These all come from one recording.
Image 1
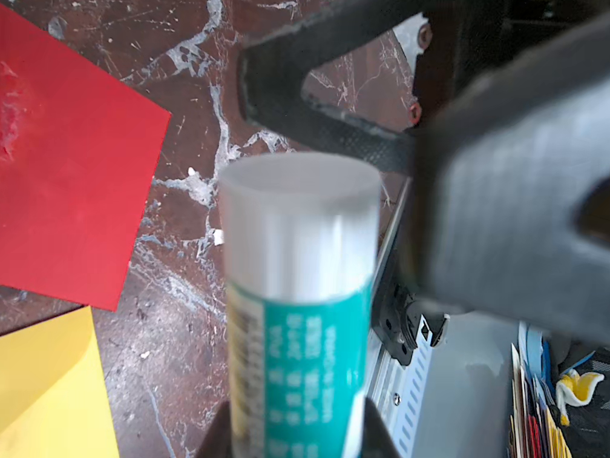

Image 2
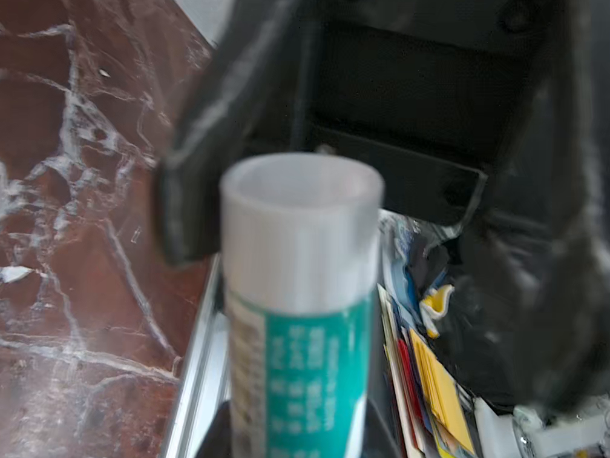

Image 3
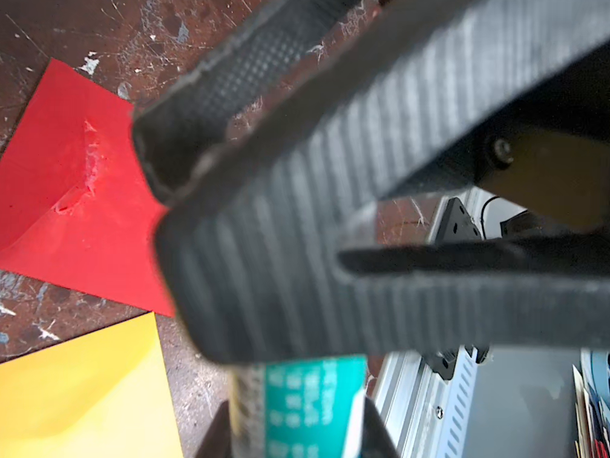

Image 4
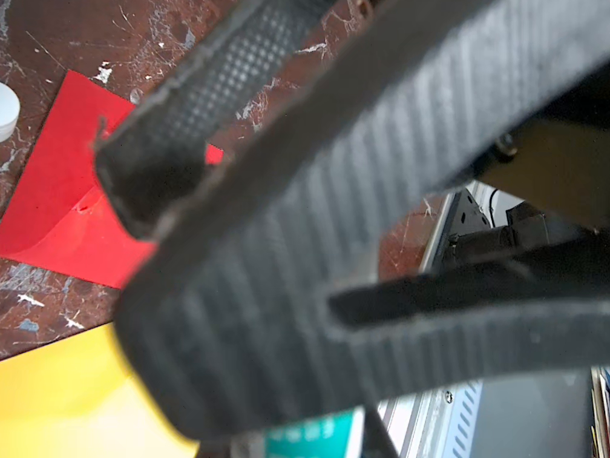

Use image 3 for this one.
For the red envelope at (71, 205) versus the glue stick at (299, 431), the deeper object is the red envelope.
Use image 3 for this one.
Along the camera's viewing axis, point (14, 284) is 19.5 cm out.
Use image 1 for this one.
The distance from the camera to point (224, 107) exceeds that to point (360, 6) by 19.0 cm.
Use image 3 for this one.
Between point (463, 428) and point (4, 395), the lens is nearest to point (4, 395).
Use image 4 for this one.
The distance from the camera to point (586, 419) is 61.2 cm.
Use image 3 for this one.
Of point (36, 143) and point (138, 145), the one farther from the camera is point (36, 143).
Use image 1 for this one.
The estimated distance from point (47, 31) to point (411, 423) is 40.9 cm.
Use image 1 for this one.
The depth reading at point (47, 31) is 19.0 cm.
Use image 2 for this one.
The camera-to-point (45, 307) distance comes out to 27.3 cm.
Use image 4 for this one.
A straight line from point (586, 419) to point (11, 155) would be 74.4 cm long.
